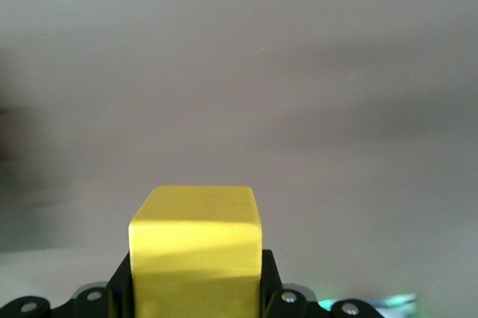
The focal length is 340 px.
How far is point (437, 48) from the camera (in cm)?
42.6
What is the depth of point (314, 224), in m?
0.553
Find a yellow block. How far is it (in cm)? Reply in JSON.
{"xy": [194, 236], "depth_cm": 12.2}
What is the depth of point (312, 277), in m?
0.603
